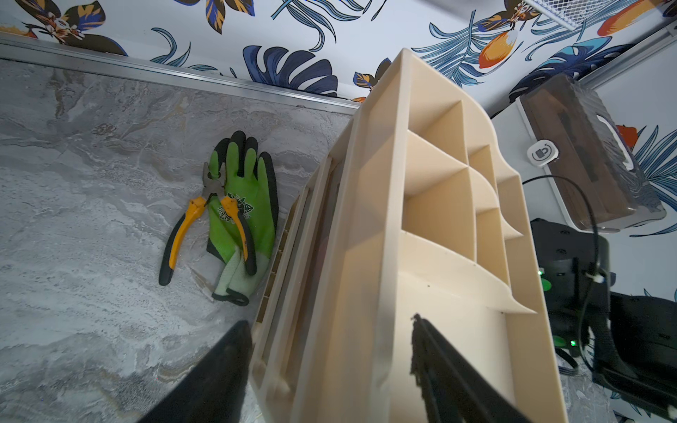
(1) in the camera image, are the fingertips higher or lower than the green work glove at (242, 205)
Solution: The fingertips are lower in the camera image.
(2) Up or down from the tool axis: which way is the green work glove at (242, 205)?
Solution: You'd move down.
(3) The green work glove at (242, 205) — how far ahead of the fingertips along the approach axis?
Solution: The green work glove at (242, 205): 24.4 centimetres.
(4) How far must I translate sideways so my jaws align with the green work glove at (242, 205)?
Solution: 13.3 centimetres to the left.
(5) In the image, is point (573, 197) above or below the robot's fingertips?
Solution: Point (573, 197) appears above the robot's fingertips in the image.
